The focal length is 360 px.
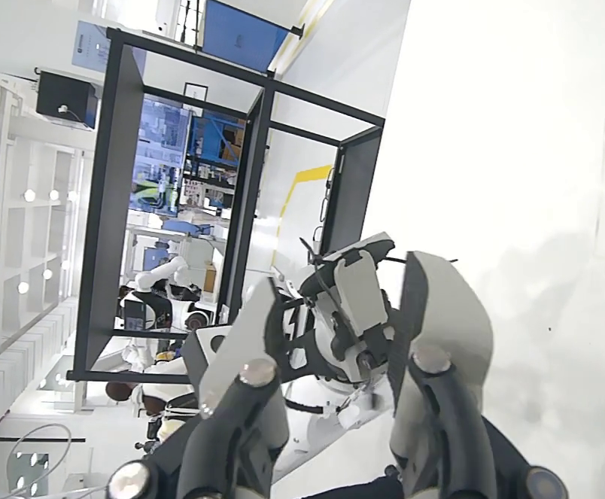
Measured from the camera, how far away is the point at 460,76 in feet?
1.373

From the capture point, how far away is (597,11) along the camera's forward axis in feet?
0.839

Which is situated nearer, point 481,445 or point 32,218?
point 481,445

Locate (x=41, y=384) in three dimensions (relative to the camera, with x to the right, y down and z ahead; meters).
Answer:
(-3.358, 1.752, 4.931)

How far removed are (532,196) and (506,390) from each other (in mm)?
171

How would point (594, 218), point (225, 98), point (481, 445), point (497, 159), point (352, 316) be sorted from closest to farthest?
point (481, 445) → point (352, 316) → point (594, 218) → point (497, 159) → point (225, 98)

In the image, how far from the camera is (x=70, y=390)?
15.807ft

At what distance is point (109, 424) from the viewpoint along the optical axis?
15.020 feet

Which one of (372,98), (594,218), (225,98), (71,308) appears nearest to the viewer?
(594,218)

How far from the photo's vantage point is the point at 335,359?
232mm

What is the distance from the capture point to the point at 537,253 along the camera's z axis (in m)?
0.281

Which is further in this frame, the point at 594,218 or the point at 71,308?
the point at 71,308

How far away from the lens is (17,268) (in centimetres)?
494.4

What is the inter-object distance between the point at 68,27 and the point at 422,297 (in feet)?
18.559

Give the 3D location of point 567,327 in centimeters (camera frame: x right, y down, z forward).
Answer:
(19.9, 6.0, 24.6)

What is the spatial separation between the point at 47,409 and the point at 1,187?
268.6 centimetres

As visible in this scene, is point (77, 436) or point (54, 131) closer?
point (77, 436)

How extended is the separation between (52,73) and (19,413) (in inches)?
159.34

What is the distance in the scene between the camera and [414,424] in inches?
3.13

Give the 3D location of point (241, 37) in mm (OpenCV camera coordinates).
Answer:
(-742, -2536, 4455)

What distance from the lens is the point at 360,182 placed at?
3.851 ft

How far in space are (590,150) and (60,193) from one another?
6.158 metres

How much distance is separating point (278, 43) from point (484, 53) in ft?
15.139
